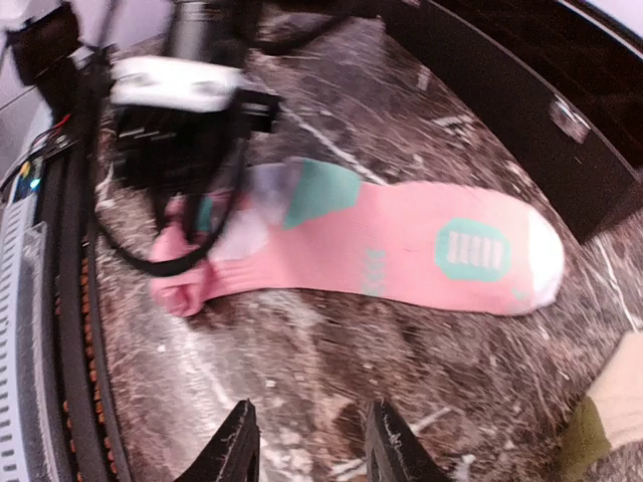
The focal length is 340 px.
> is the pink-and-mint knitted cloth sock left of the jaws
no
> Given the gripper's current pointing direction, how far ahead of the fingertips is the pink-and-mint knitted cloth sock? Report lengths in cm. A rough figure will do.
about 12 centimeters
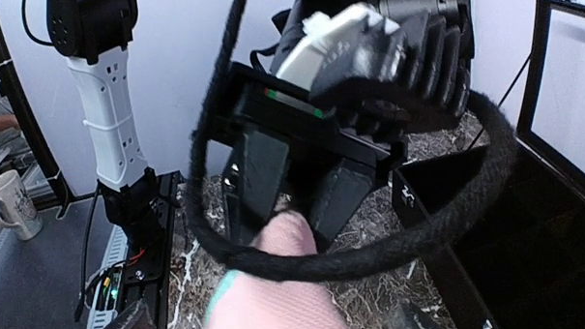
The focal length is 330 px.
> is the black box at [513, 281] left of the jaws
no
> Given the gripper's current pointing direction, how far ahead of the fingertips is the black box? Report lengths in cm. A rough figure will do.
about 14 centimeters
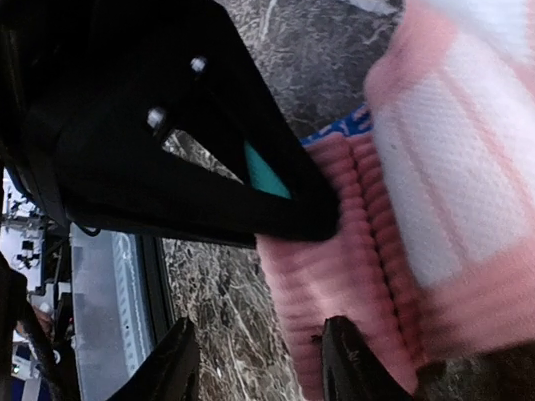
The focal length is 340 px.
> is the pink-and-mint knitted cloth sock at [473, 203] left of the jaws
no
